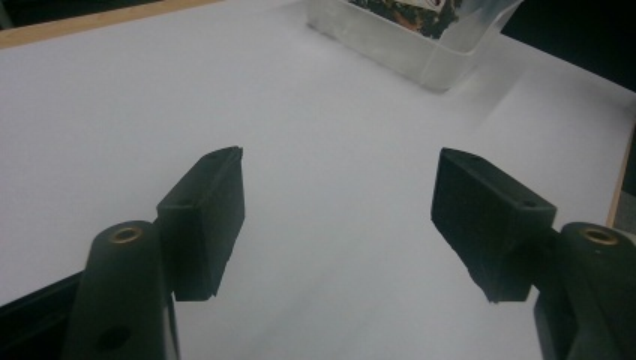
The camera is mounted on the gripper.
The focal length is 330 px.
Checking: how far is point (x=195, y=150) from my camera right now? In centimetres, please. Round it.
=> Approximately 26 centimetres.
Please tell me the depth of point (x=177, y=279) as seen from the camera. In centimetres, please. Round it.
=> Approximately 7 centimetres.
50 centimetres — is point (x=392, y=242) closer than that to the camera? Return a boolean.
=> true
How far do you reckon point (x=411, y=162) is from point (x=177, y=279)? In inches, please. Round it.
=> roughly 10 inches
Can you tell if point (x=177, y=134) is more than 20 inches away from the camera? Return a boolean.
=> false
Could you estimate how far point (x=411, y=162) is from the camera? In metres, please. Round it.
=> About 0.29 metres from the camera.
